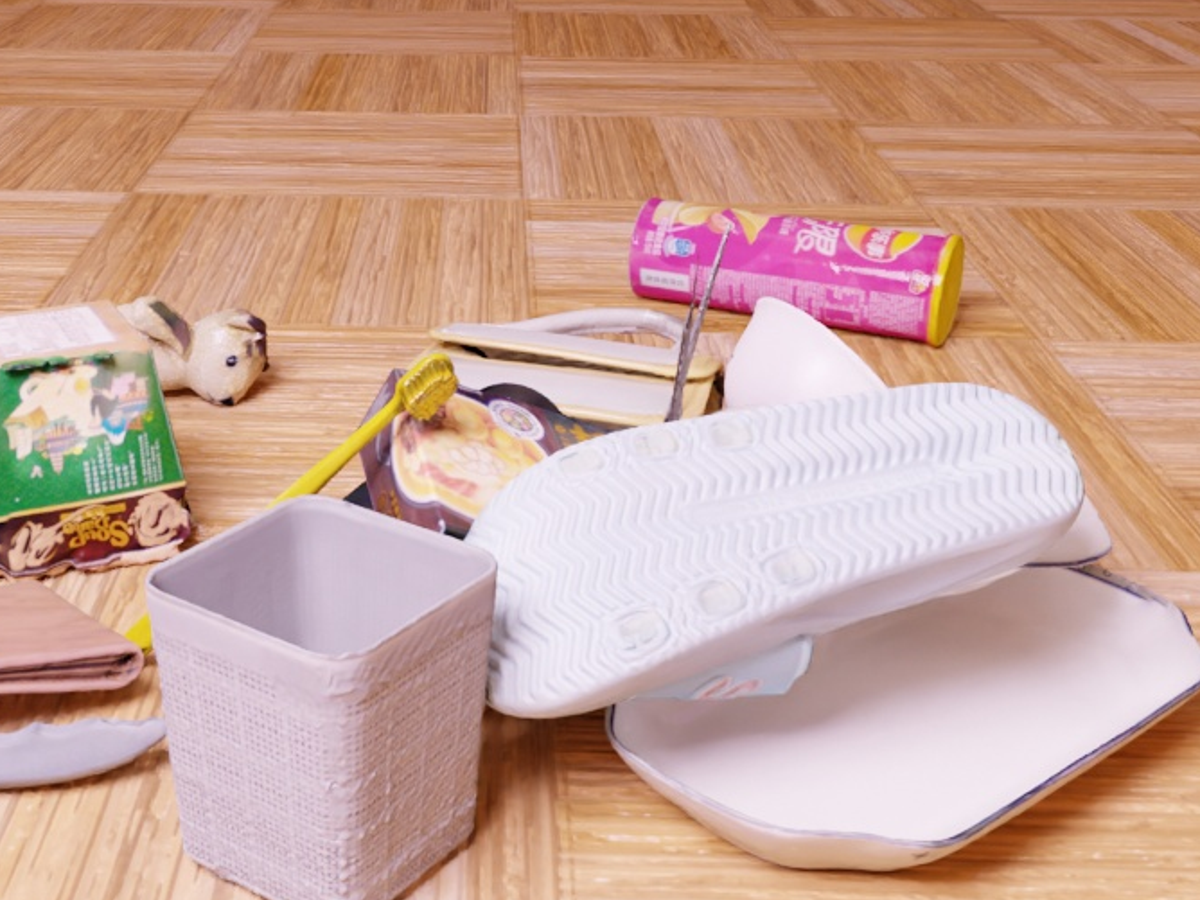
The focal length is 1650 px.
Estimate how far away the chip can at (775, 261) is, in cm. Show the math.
Opposite edges: (630, 238), (960, 293)
Actual size across the line of sight: about 22.2 cm
Size in the image = sqrt((960 - 630)^2 + (293 - 238)^2) = 335 px
Distance from the camera = focal length * actual size / size in the image = 1650 * 22.2 / 335 = 109.3 cm
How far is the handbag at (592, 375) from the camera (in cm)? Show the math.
Opposite edges: (455, 367), (721, 367)
Actual size across the line of sight: about 14.6 cm
Size in the image = 721 - 455 = 266 px
Distance from the camera = focal length * actual size / size in the image = 1650 * 14.6 / 266 = 90.6 cm
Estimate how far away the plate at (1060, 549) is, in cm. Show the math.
Opposite edges: (762, 386), (1098, 560)
Actual size across the line of sight: about 16.6 cm
Size in the image = sqrt((1098 - 762)^2 + (560 - 386)^2) = 378 px
Distance from the camera = focal length * actual size / size in the image = 1650 * 16.6 / 378 = 72.5 cm
